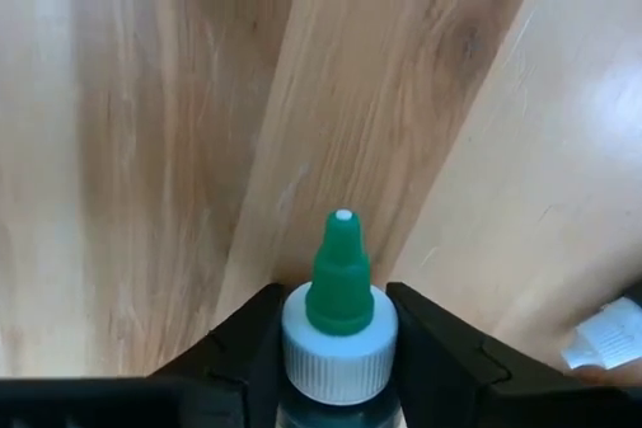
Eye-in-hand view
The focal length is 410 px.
1. If the arm picks up the green cap at [340, 294] and sets it down on the white cap at [619, 337], is its sideways motion in the image rightward?
Yes
2. With x increasing rightward in the image, would sorting the list [the green cap at [340, 294], the white cap at [619, 337]] by descending x leave it unchanged?
No
